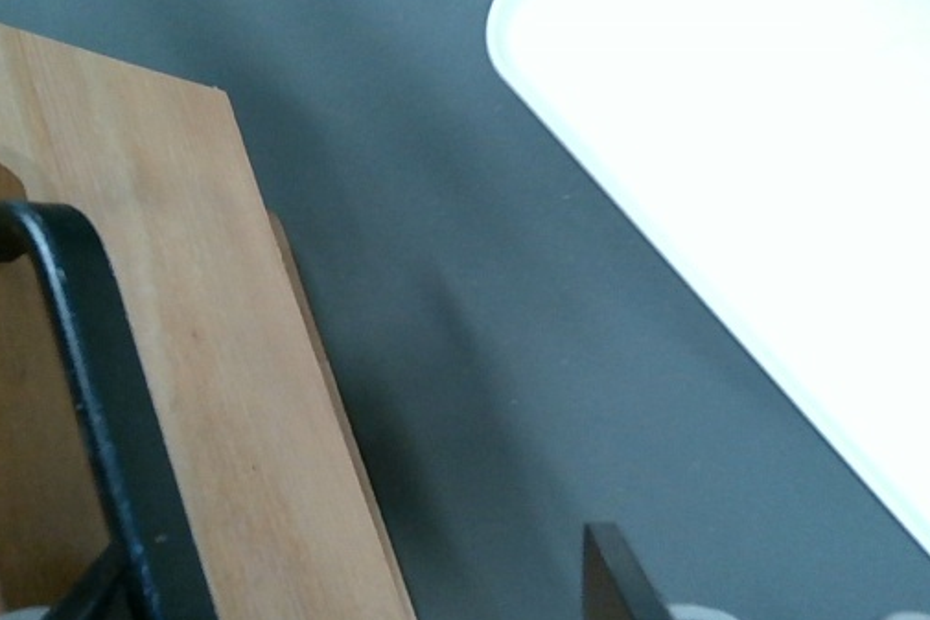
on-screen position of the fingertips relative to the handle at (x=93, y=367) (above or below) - below
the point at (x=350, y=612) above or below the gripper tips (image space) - below
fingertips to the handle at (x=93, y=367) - 5 cm to the left, 4 cm up, 2 cm back
